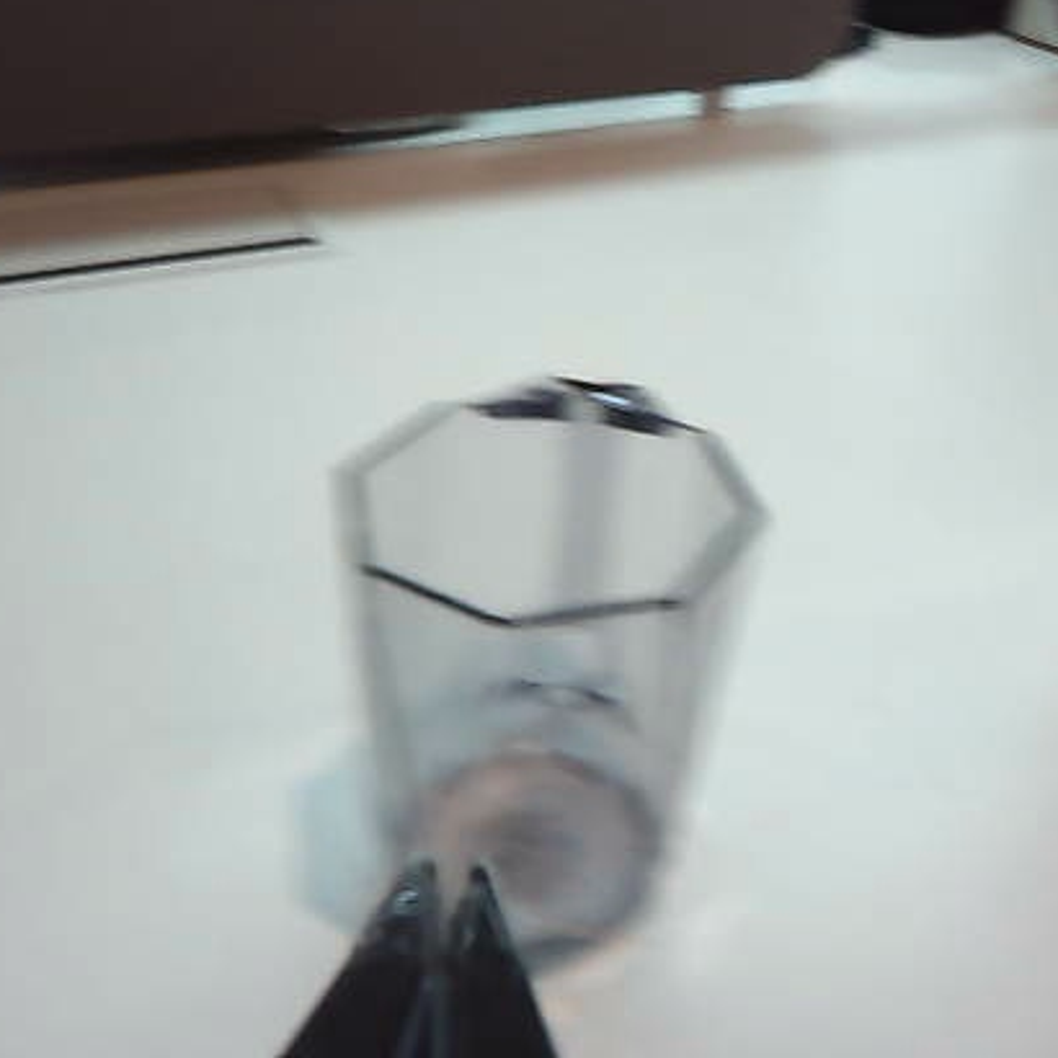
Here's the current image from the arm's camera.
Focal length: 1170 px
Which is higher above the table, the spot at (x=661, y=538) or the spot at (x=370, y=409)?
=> The spot at (x=661, y=538).
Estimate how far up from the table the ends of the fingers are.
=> 5.8 in.
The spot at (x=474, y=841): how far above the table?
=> 1.6 in.
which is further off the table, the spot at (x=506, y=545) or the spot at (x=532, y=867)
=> The spot at (x=506, y=545).
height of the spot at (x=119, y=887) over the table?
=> 0.0 in.
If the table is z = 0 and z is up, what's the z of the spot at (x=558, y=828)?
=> 1.7 in.
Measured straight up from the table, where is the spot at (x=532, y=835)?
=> 1.7 in.
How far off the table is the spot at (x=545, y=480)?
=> 3.1 in.
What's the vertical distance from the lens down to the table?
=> 9.0 in.
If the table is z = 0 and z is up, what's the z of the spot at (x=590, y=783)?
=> 2.2 in.
